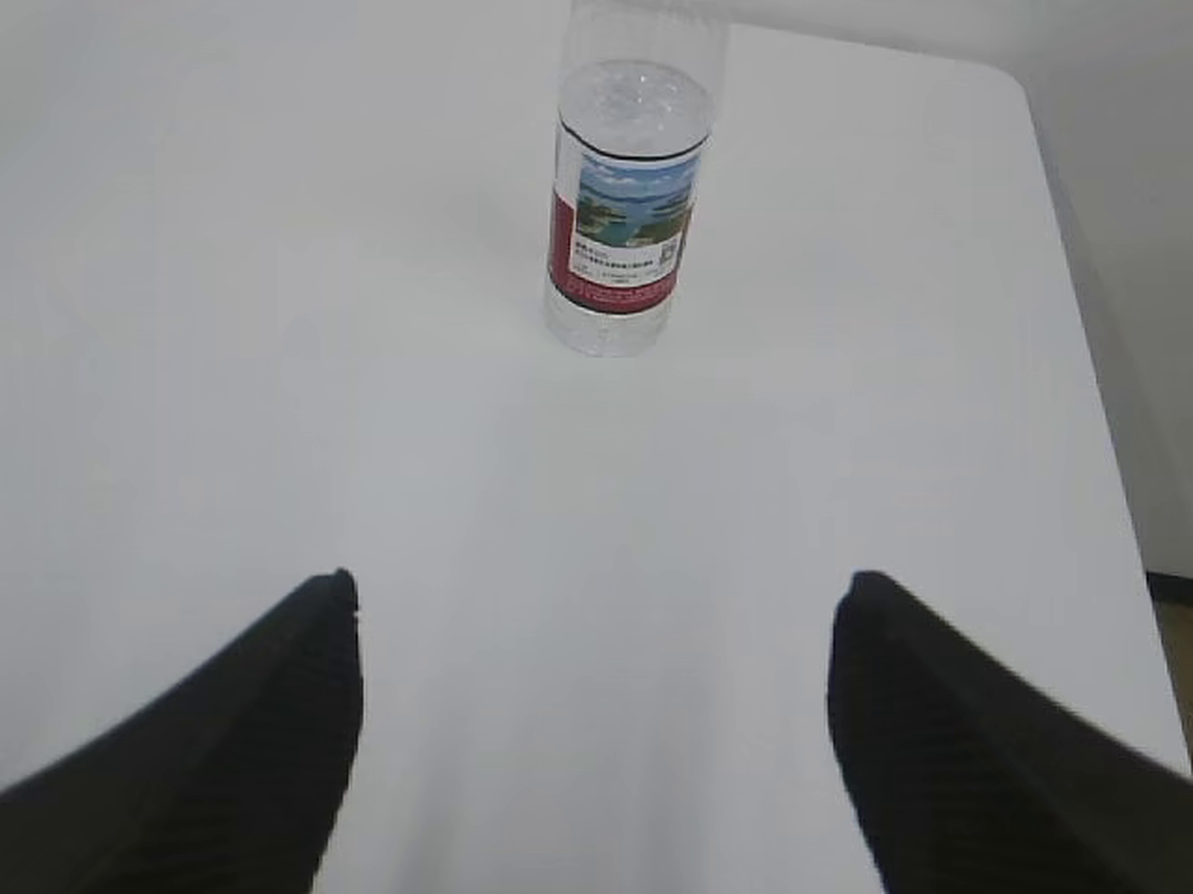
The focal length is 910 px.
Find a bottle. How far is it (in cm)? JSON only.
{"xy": [644, 66], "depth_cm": 32.5}
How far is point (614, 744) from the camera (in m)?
0.338
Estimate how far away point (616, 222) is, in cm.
37.1
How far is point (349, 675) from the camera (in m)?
0.110
